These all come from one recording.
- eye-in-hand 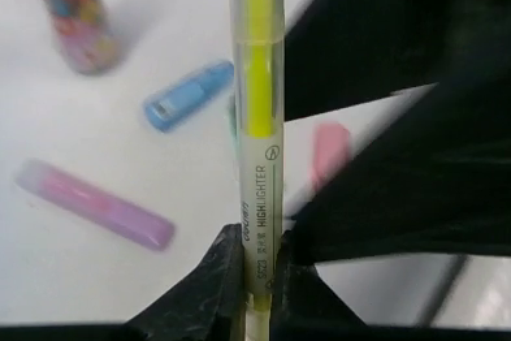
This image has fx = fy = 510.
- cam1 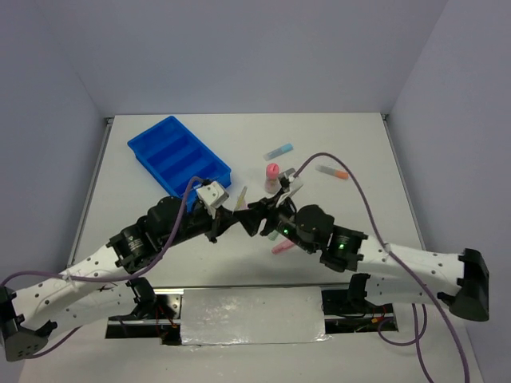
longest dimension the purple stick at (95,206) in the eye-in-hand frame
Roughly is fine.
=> 12 centimetres
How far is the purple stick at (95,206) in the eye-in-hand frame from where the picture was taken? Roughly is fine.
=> 36 centimetres
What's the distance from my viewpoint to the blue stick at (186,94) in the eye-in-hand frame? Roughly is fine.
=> 40 centimetres
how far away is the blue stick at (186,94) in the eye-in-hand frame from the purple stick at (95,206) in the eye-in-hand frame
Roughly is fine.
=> 11 centimetres
